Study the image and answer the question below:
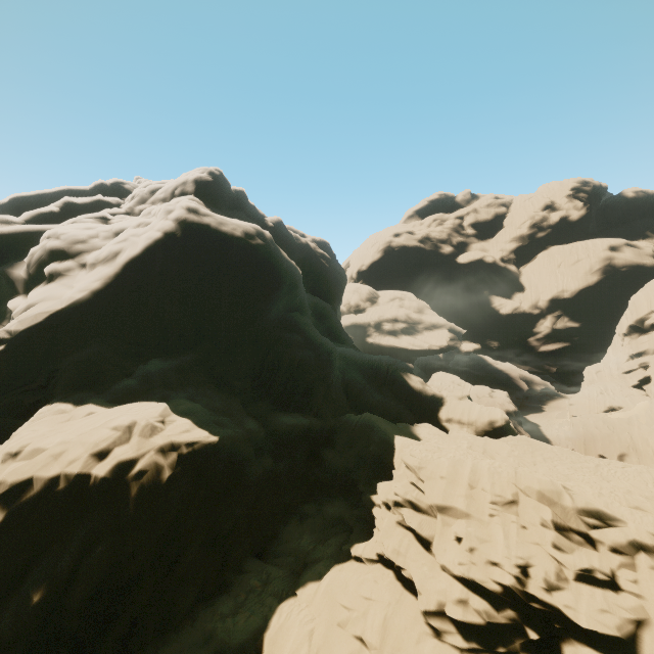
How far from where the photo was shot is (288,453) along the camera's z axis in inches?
803

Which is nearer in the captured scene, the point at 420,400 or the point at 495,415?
the point at 495,415

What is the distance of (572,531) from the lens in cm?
1215

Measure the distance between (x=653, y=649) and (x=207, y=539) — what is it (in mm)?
15070

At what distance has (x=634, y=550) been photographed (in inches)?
444

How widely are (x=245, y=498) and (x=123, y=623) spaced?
240 inches

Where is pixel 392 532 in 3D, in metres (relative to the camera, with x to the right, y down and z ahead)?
(2.66, 8.30, 13.19)

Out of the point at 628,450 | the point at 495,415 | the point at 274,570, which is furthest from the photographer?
the point at 628,450

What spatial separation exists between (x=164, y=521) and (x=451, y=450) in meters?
14.2

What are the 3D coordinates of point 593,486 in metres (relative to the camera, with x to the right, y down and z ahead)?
(13.11, 7.88, 16.11)

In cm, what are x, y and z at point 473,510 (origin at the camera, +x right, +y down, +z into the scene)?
(597, 747, 1331)

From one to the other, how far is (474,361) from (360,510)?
7075 centimetres

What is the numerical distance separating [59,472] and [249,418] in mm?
9824

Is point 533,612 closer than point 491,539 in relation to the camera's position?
Yes

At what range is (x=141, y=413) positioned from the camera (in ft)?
50.2

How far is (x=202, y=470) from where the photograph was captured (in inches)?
580

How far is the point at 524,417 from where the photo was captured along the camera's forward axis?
6062 cm

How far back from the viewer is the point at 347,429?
2377 centimetres

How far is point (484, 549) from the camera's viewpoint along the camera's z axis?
457 inches

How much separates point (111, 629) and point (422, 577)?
10.5 metres

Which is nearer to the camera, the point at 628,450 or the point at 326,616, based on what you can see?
the point at 326,616

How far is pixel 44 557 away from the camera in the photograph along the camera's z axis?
1094 centimetres

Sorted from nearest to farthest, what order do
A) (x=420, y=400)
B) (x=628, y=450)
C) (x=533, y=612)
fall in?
(x=533, y=612), (x=420, y=400), (x=628, y=450)
